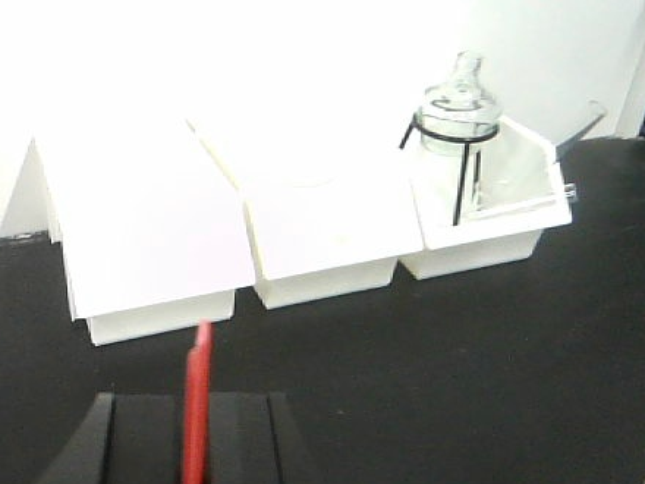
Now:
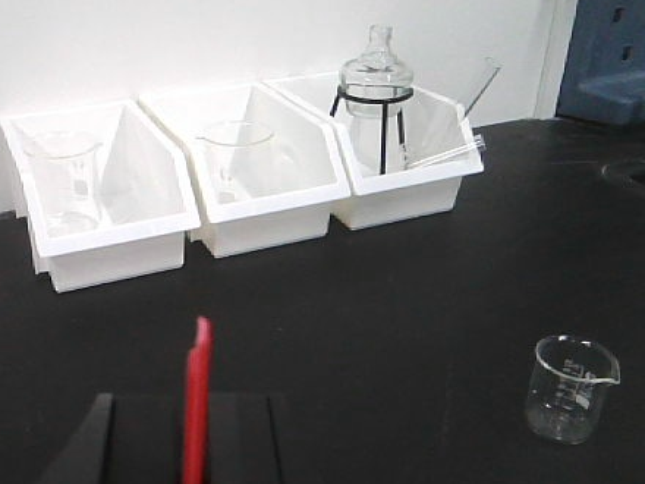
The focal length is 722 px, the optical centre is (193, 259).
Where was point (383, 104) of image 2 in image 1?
[464, 144]
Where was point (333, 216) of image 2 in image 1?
[399, 264]
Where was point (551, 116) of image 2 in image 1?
[635, 135]
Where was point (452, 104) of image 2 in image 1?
[541, 145]
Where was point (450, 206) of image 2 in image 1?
[528, 253]
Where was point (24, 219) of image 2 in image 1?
[59, 245]
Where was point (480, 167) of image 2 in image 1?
[567, 219]
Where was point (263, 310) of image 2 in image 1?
[320, 384]
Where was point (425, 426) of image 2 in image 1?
out of view
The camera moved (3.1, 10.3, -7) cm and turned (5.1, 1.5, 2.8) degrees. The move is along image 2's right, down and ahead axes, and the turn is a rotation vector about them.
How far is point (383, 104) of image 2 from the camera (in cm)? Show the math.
Same point in image 1: (464, 144)
Lens distortion: small
Corrected for the turn = (464, 144) rotated by (-5.1, -1.5, -2.8) degrees = (436, 198)
Disparity in y = 198 - 104 = 94 px
Pixels from centre = 198 - 259 = -61 px
Depth = (focal length * move down - pixels from centre * move ahead) / disparity = (722 * 10.3 - (-61) * (-7)) / 94 = (7436.6 - 427) / 94 = 7009.6 / 94 = 74.6 cm
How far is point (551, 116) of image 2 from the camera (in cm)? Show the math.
Same point in image 1: (635, 135)
Lens distortion: small
Corrected for the turn = (635, 135) rotated by (-5.1, -1.5, -2.8) degrees = (599, 181)
Disparity in y = 181 - 116 = 65 px
Pixels from centre = 181 - 259 = -78 px
Depth = (focal length * move down - pixels from centre * move ahead) / disparity = (722 * 10.3 - (-78) * (-7)) / 65 = (7436.6 - 546) / 65 = 6890.6 / 65 = 106.0 cm
